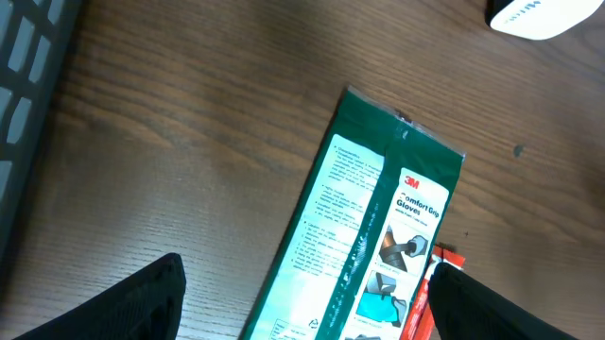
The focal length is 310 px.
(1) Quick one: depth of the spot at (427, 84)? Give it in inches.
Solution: Around 11.9 in.
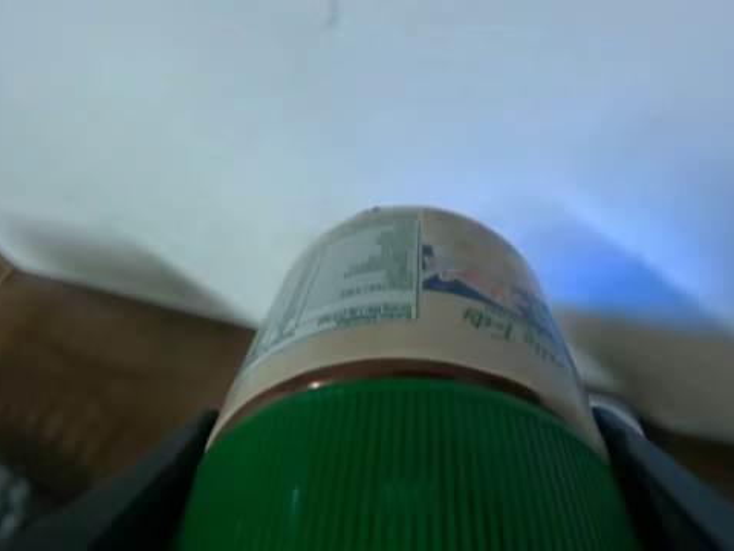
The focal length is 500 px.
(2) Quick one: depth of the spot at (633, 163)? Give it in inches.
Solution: Around 7.6 in.
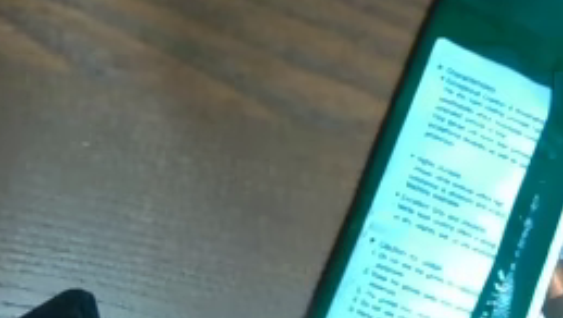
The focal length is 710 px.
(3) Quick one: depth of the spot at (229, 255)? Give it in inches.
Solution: Around 10.3 in.
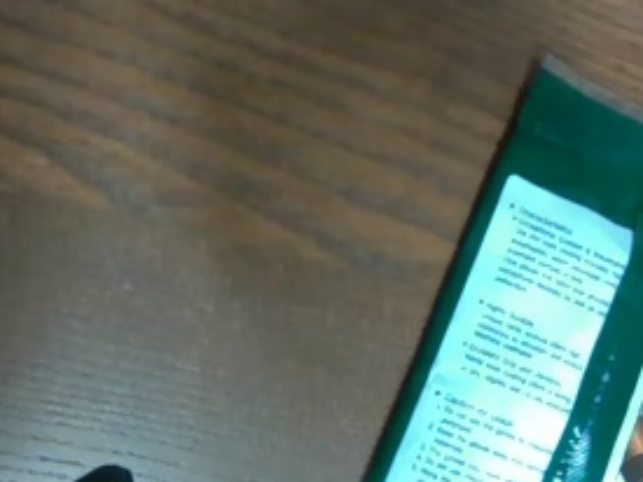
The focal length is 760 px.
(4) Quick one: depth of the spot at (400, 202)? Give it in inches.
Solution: Around 10.4 in.
